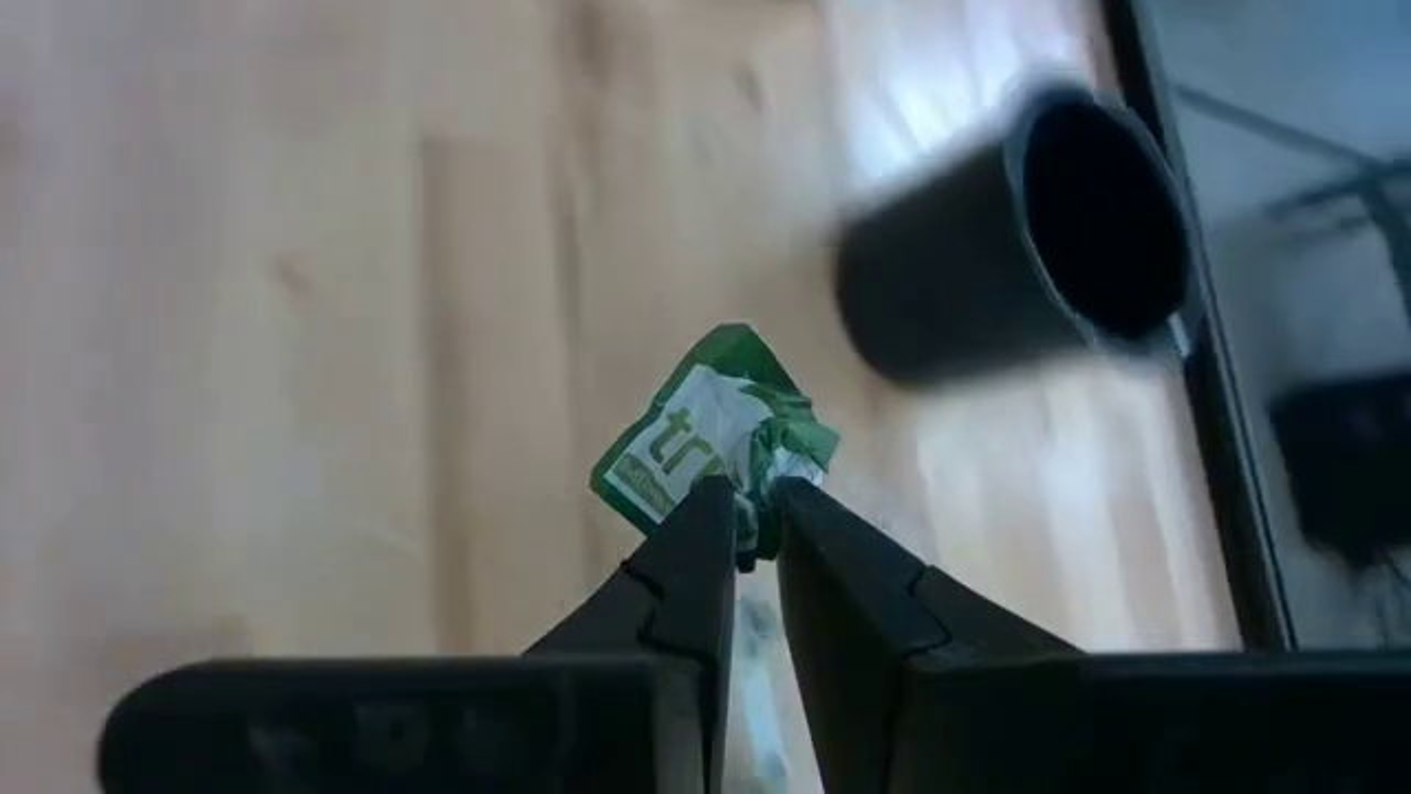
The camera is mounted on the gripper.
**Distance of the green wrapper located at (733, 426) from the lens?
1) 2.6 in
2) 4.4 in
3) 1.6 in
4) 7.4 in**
2

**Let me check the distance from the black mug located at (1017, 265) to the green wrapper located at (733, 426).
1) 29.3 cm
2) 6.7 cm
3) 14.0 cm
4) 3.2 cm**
3

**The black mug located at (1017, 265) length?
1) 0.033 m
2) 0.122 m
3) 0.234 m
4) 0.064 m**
2

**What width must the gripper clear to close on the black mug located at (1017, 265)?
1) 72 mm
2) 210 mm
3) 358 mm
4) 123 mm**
1

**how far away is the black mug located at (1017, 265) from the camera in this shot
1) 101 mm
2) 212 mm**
2

